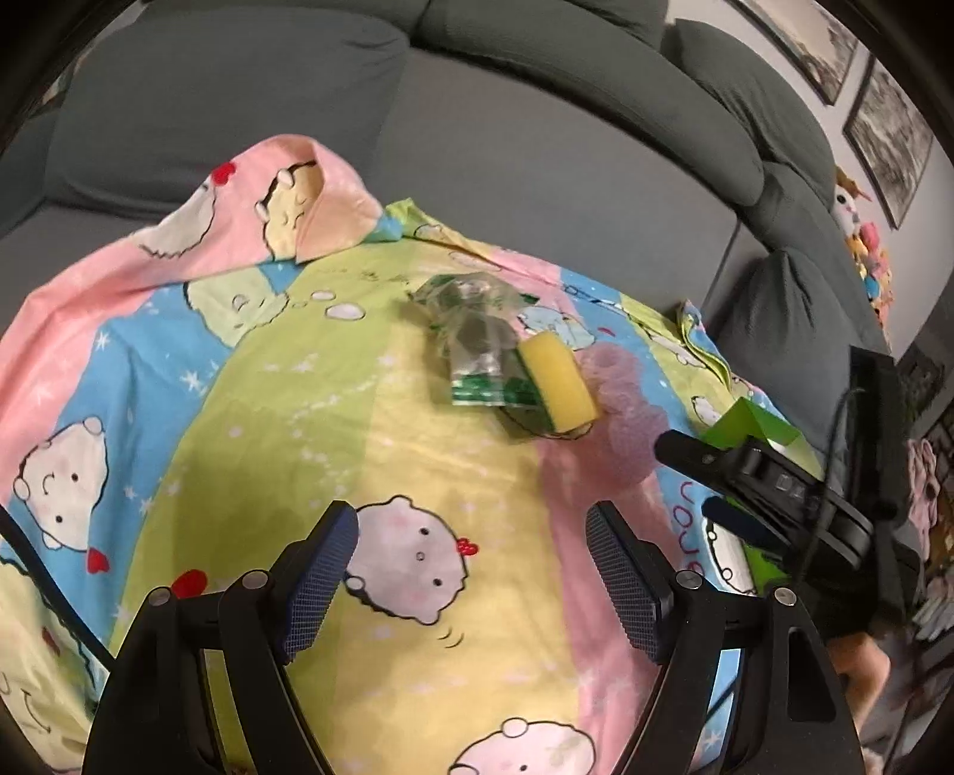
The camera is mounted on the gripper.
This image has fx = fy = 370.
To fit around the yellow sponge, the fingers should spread 0.03 meters.
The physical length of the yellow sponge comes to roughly 0.06 meters.
